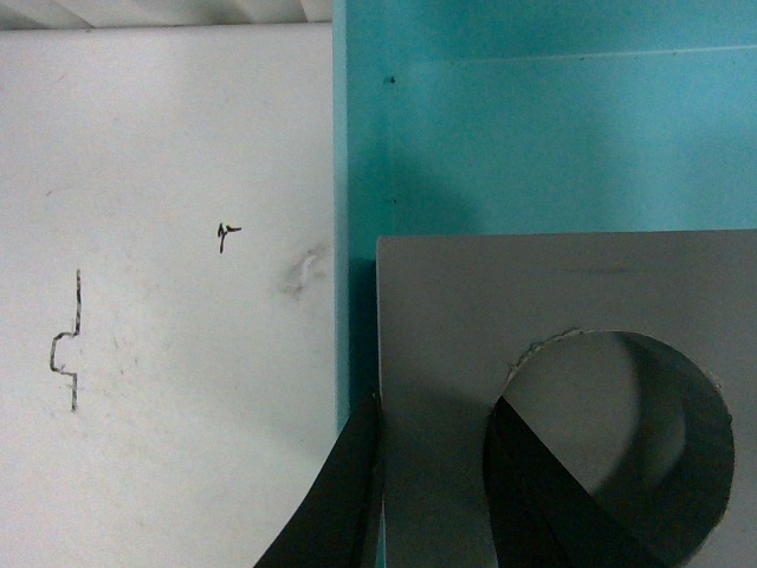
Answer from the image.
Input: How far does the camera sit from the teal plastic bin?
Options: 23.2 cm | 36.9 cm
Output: 23.2 cm
